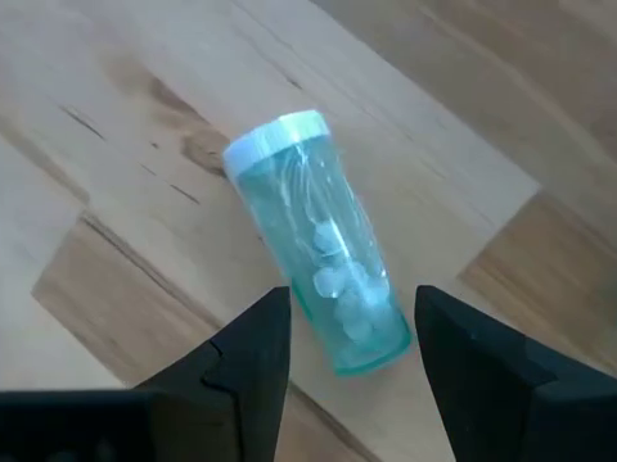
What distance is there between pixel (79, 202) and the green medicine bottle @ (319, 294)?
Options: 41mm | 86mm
86mm
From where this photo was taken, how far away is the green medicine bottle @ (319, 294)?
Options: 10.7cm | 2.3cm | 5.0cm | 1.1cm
10.7cm
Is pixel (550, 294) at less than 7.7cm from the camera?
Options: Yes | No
No
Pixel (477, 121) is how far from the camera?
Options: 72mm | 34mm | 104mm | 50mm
104mm
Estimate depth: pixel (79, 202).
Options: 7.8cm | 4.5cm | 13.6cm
13.6cm
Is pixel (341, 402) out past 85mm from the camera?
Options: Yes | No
Yes
